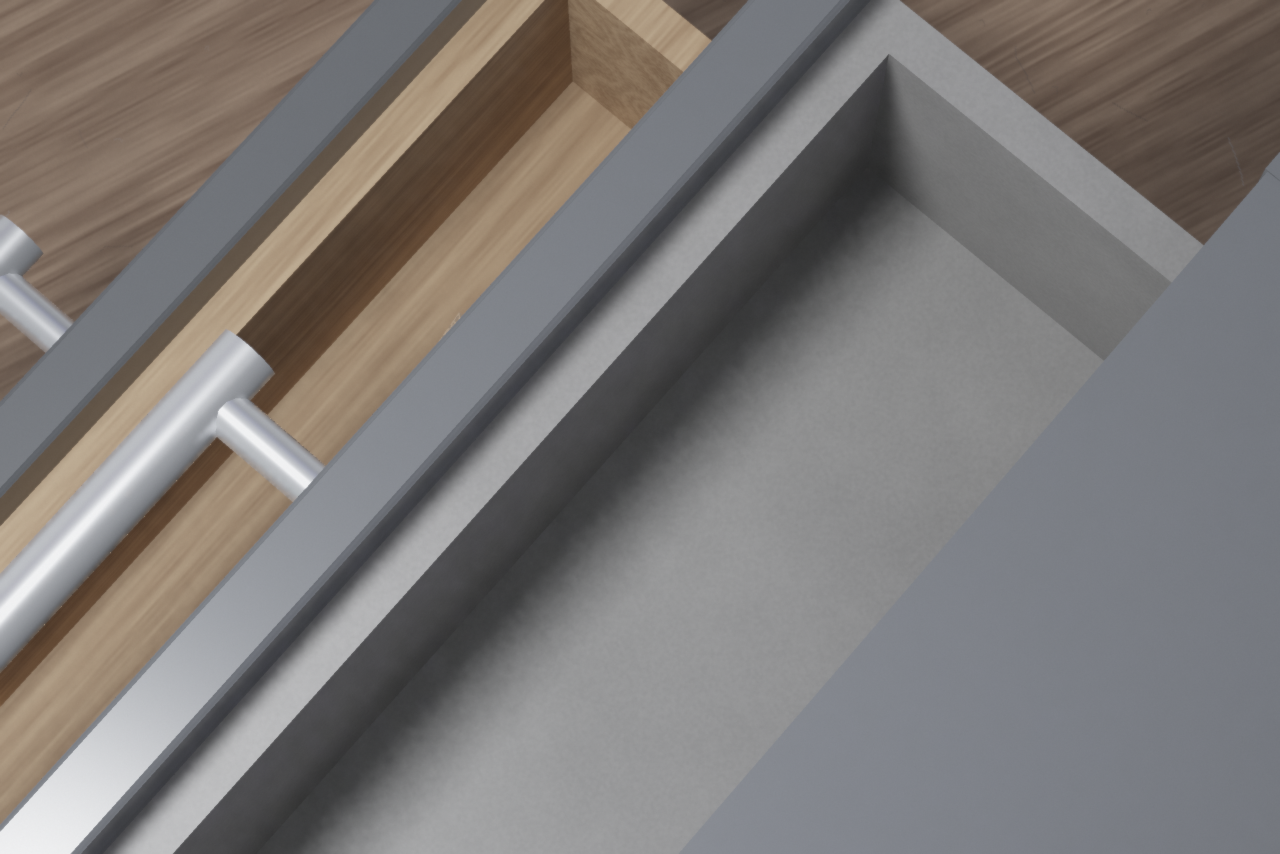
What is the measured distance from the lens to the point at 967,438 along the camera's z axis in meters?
0.637

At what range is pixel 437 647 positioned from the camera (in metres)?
0.627

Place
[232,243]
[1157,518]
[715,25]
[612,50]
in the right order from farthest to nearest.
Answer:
1. [715,25]
2. [612,50]
3. [232,243]
4. [1157,518]

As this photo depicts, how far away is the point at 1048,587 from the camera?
0.544m

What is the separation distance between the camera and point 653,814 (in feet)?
2.041

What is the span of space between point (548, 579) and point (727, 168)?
0.086 metres

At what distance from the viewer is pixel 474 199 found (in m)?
0.740

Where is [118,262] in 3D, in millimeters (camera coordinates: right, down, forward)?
(-119, -37, 843)

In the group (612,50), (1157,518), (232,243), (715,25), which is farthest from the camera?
(715,25)

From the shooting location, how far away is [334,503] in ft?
1.835

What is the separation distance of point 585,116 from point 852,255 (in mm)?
115

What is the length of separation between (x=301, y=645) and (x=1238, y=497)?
0.144 meters

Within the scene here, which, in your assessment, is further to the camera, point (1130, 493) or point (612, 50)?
point (612, 50)

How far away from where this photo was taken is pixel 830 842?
53.5 cm

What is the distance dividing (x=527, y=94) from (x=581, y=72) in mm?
17

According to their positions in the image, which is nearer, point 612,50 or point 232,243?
point 232,243

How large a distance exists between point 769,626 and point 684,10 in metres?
0.262

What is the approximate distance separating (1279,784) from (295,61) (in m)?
0.385

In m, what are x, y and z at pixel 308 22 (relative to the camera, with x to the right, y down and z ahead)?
(-0.077, -0.093, 0.856)

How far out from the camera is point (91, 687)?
2.352ft

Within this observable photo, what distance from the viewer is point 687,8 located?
2.811 ft

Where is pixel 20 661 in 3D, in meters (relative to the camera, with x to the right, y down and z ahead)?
(-0.118, 0.045, 0.705)

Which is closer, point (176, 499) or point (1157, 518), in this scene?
point (1157, 518)
